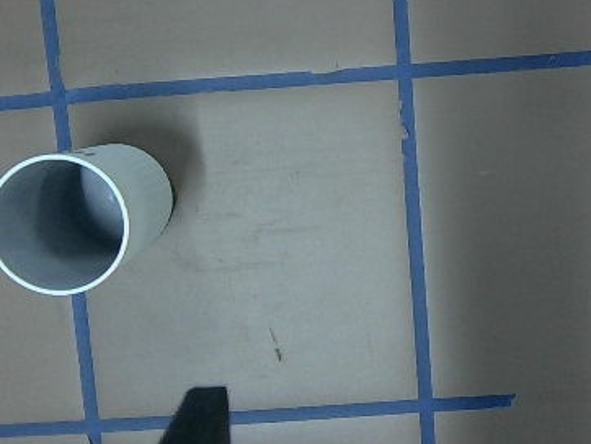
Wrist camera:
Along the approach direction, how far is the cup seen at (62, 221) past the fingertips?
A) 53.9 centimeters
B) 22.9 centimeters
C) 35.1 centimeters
C
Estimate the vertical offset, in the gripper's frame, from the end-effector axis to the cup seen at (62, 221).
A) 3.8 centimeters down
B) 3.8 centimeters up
A
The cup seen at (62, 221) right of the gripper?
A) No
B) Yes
A
